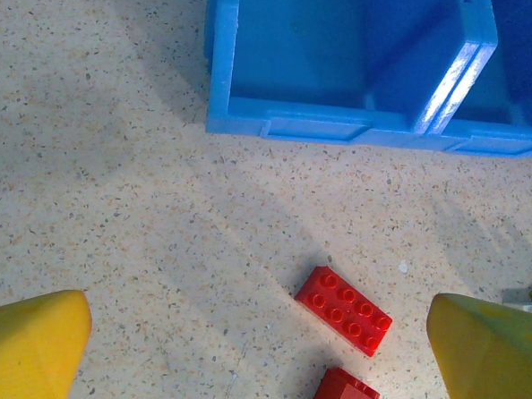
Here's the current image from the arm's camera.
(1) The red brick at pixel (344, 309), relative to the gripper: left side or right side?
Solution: right
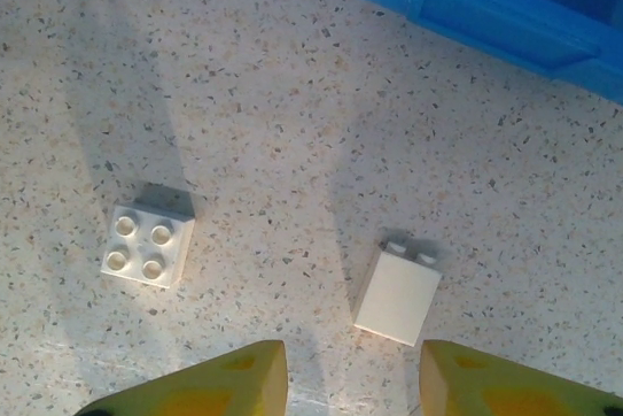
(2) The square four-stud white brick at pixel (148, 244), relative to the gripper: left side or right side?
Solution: left
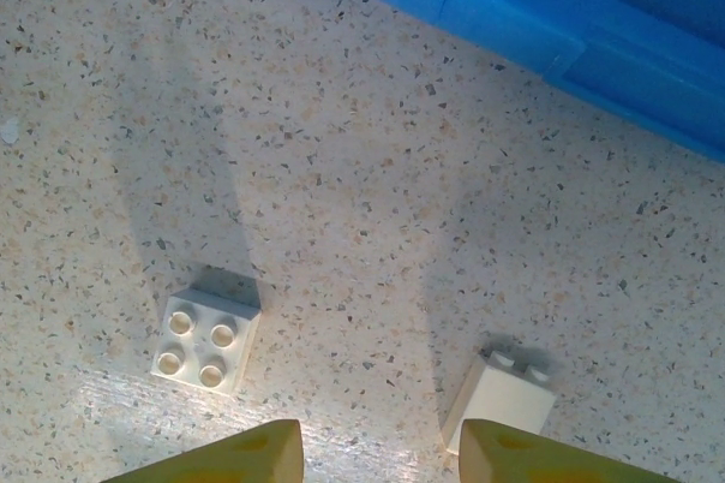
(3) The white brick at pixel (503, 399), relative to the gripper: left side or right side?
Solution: right
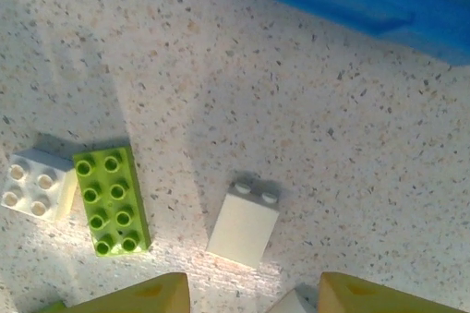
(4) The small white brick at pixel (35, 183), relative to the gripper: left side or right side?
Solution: left
